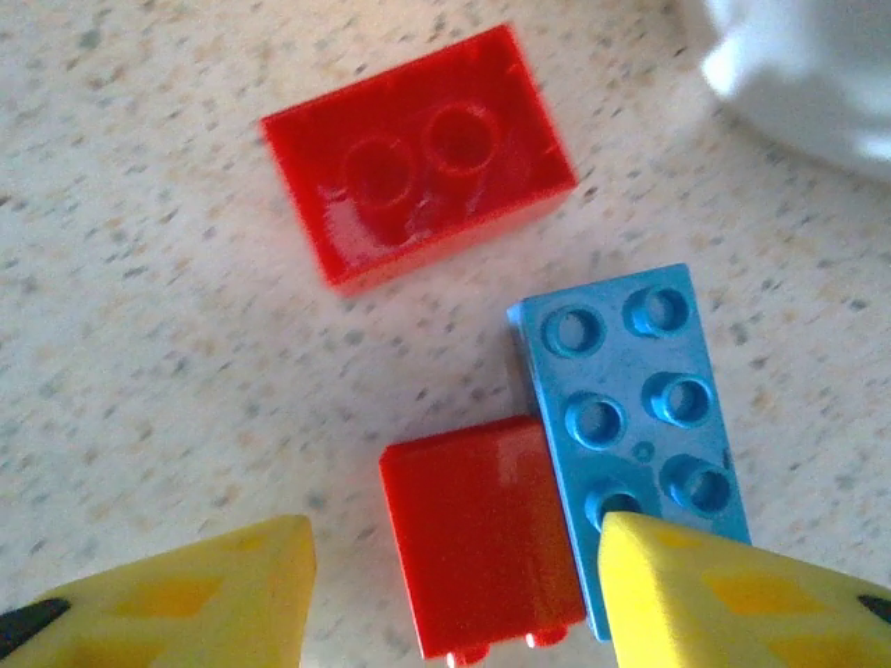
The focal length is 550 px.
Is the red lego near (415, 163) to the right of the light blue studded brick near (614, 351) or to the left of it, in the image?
left
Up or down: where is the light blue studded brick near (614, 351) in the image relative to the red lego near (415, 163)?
down
